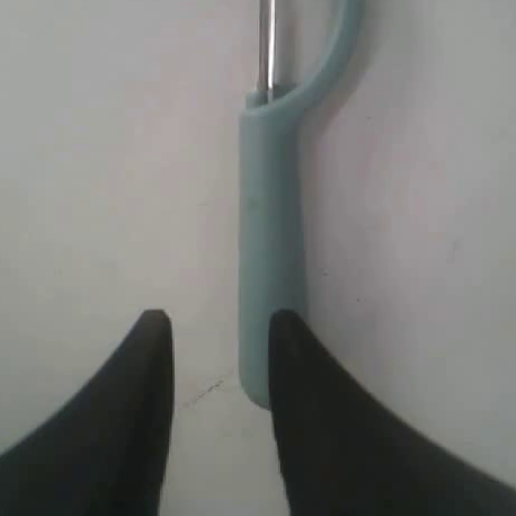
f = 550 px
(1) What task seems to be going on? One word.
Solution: Grasping
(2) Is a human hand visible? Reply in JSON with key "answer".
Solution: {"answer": "no"}
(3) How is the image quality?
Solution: Dim and slightly blurry
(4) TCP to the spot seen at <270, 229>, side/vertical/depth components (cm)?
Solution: 2 right / 1 up / 5 forward
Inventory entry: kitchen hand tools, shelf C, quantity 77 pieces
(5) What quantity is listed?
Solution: 77 pieces
